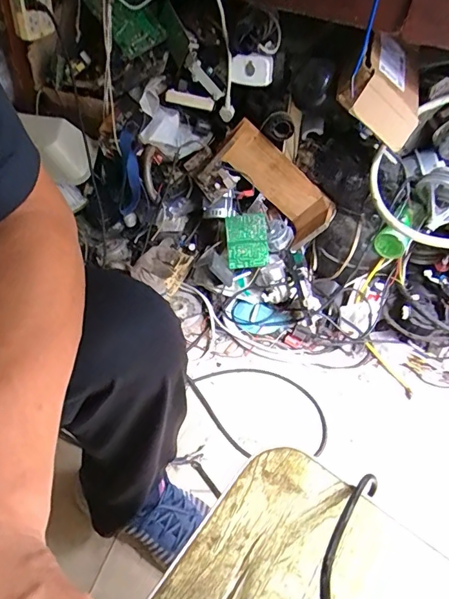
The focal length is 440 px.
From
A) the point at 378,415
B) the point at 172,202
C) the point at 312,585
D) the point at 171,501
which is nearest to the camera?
the point at 312,585

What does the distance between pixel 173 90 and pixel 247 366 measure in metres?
0.627

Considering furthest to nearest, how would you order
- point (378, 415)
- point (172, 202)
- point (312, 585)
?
point (172, 202)
point (378, 415)
point (312, 585)

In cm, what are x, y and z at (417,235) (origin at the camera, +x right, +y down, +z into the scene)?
(39.8, -13.2, 90.9)

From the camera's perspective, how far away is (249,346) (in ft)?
3.282

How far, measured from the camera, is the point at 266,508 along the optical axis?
13.02 inches

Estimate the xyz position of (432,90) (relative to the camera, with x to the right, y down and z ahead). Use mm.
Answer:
(436, -437, 925)

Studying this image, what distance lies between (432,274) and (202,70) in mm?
678

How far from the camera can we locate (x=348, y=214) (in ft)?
3.423

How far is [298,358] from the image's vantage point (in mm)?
1006

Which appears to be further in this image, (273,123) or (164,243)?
(164,243)

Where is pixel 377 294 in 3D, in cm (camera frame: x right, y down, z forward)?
(37.0, -1.2, 106.9)

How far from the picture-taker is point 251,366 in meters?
0.988

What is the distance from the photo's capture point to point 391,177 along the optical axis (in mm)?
986

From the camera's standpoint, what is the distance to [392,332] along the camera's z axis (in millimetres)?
1036

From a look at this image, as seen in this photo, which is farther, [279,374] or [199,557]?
[279,374]

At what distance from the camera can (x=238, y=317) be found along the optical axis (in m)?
1.054

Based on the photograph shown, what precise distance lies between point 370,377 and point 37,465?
876 millimetres

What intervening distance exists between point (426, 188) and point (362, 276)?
238 millimetres

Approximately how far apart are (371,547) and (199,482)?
0.522 m

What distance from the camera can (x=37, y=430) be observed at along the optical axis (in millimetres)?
253

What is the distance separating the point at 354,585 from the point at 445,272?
0.870 m
